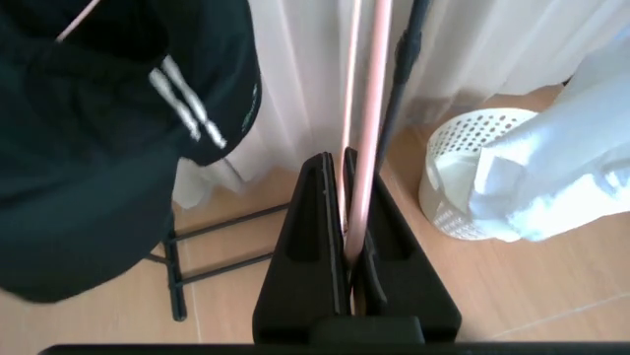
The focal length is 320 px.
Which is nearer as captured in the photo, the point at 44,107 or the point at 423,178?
the point at 44,107

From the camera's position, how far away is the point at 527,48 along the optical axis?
1.051 m

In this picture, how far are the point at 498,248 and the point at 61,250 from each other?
1252 mm

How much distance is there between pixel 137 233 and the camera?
0.472 m

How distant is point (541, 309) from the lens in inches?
41.83

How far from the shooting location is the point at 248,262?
1.191 metres

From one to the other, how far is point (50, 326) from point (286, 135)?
110.0 centimetres

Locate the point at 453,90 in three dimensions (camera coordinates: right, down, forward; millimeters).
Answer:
(505, -309, 1135)

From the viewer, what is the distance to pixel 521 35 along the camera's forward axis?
3.151ft

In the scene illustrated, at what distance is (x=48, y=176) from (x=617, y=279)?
1.548 m

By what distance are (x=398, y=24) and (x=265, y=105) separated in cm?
40.3

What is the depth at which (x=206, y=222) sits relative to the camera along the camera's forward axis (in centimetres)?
126.9

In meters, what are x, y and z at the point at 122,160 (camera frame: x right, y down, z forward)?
(-0.218, -0.020, 0.373)

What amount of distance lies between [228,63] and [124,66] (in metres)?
0.181

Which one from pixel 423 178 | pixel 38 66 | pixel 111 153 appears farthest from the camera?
pixel 423 178

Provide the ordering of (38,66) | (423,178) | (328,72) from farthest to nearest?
1. (423,178)
2. (328,72)
3. (38,66)

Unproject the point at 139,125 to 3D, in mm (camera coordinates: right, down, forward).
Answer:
(-197, -59, 369)

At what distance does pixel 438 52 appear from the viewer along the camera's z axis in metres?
0.963

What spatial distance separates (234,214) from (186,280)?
0.295 metres

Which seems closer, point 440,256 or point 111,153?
point 111,153

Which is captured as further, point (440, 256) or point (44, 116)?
point (440, 256)

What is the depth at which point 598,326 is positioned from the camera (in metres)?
1.029

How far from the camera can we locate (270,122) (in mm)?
993
